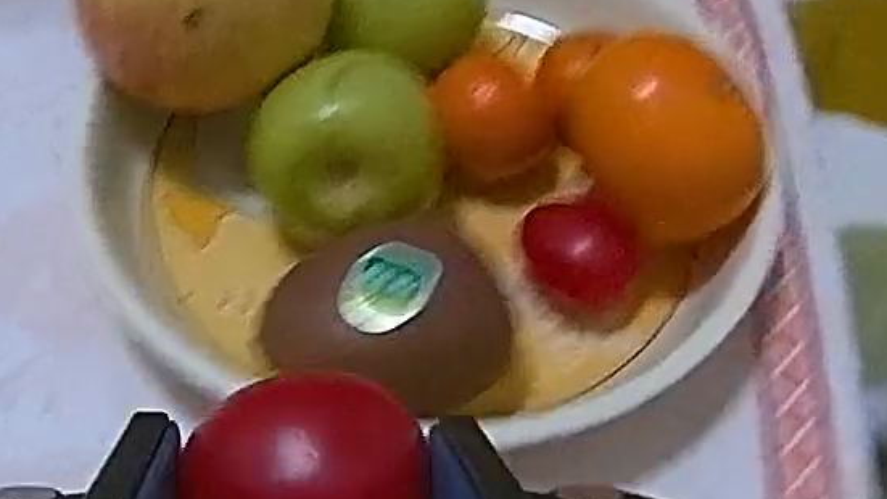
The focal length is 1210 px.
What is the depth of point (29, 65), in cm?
41.0
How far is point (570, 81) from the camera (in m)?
0.35
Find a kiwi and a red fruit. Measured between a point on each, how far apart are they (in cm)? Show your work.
Kiwi: at (385, 321), depth ~ 27.8 cm
Red fruit: at (305, 490), depth ~ 13.1 cm
Difference across the image ~ 2.0 cm
Depth difference = 27.8 - 13.1 = 14.7 cm
Total distance = sqrt(difference across the image**2 + depth difference**2) = sqrt(2.0**2 + 14.7**2) = 14.8 cm
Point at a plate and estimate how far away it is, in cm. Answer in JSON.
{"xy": [739, 280], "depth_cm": 29.7}
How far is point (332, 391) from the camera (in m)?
0.14
